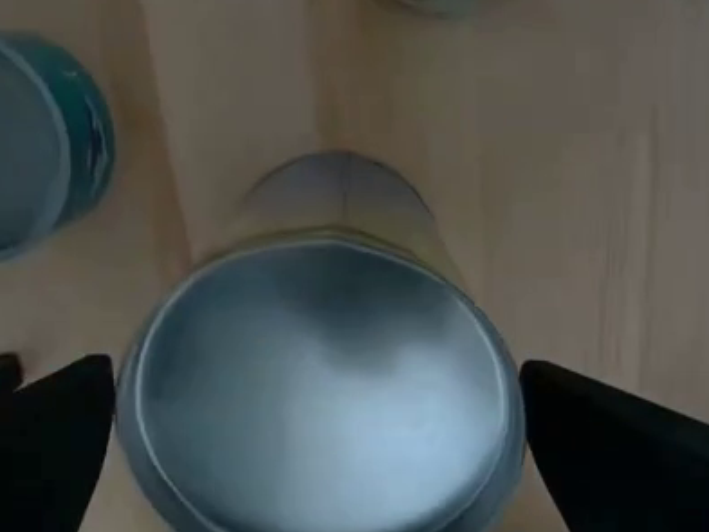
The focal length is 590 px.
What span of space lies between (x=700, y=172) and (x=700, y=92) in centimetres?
2.2

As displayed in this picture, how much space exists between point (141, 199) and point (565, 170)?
0.428 ft

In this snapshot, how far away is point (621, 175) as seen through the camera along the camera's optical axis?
18.4cm

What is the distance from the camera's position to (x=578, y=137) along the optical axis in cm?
18.0

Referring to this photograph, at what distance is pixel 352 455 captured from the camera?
102 millimetres

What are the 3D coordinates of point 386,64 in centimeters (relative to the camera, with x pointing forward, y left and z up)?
(17.3, -0.9, 5.8)

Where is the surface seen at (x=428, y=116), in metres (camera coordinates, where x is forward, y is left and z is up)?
(0.178, -0.021, 0.044)

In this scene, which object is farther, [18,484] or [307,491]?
[307,491]

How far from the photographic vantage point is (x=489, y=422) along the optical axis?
103 mm

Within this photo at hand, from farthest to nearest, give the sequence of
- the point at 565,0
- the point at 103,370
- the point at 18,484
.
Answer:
1. the point at 565,0
2. the point at 103,370
3. the point at 18,484

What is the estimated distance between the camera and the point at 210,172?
181 mm

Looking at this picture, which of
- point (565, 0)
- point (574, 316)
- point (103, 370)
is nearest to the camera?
point (103, 370)

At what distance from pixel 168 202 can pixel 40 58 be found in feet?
0.182

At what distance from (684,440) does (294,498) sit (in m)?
0.060

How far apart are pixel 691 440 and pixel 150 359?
0.258 ft

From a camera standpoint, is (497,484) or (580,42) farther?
(580,42)

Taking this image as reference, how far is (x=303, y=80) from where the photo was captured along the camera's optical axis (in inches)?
6.85

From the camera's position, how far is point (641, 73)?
0.175 meters

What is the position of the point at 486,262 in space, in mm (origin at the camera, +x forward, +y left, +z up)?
(192, -41, 1)

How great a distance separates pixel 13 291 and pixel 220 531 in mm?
137

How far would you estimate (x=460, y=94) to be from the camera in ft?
0.578

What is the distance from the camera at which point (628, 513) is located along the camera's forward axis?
8.5 centimetres
